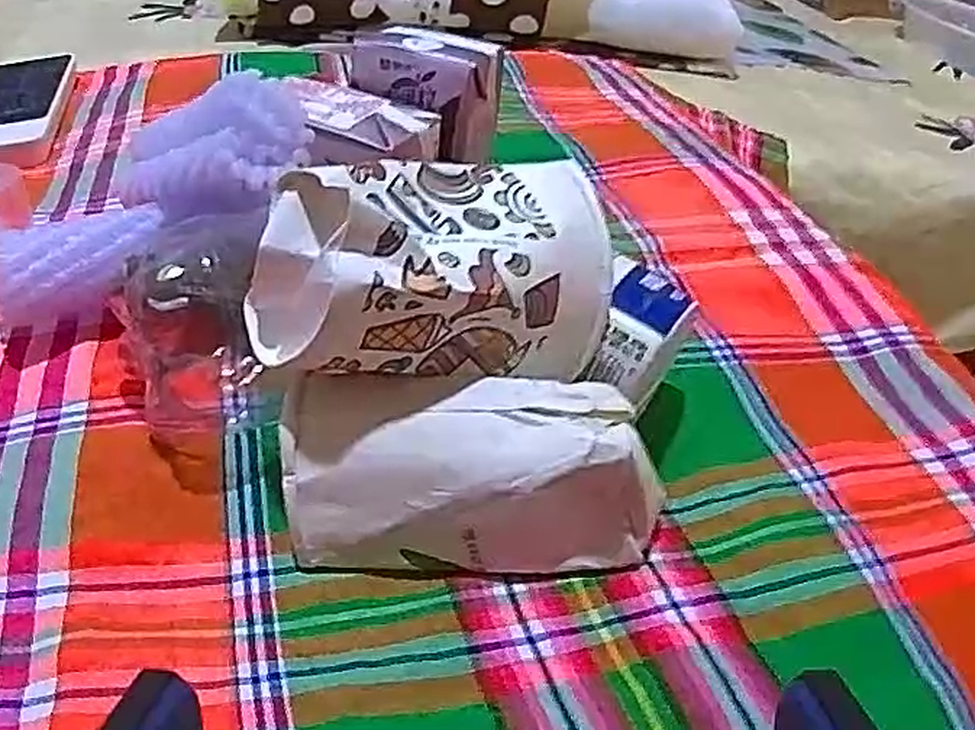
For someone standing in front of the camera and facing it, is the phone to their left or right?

Right

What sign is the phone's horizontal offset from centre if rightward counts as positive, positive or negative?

Negative

